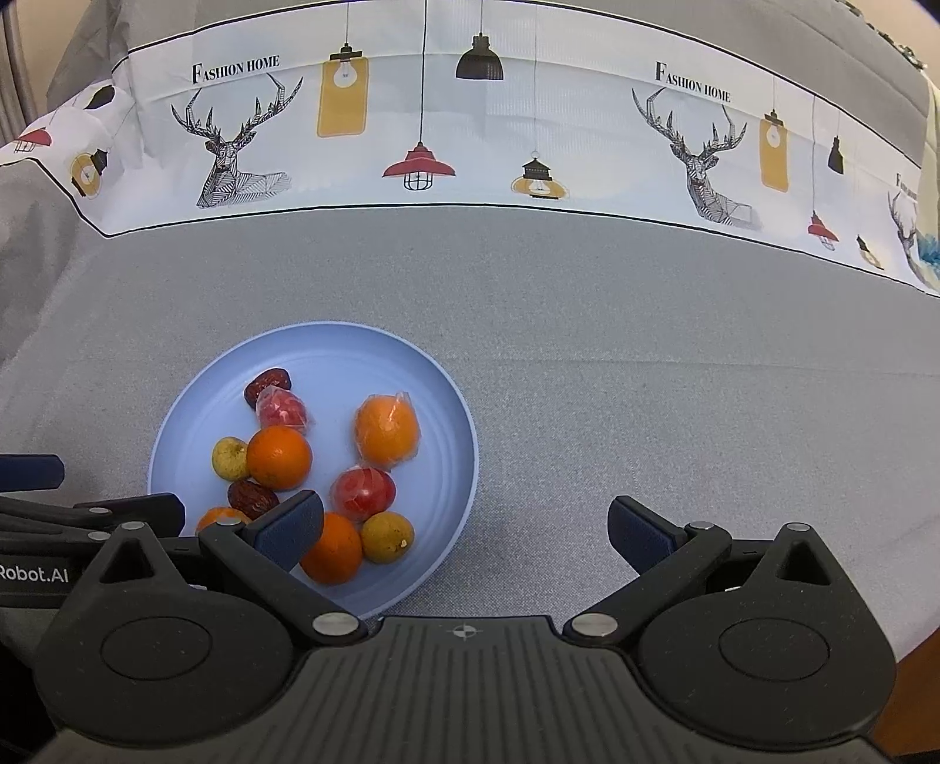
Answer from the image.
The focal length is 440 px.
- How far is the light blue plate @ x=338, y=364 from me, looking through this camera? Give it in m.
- ~0.290m
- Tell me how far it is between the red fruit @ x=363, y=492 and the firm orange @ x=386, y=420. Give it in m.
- ~0.041m
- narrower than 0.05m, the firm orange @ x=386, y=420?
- yes
